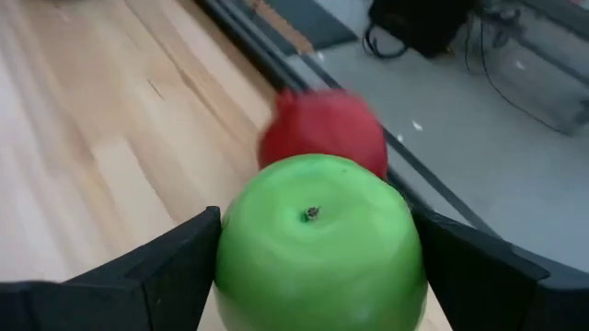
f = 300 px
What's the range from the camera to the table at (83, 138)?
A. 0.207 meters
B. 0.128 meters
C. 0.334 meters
A

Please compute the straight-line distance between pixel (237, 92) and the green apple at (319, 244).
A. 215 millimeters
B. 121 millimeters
A

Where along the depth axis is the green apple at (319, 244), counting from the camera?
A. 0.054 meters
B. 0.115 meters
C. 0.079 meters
C

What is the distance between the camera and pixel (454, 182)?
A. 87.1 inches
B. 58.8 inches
B

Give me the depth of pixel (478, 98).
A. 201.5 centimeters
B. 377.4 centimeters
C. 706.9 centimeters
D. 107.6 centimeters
A

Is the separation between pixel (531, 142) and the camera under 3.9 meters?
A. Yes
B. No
A

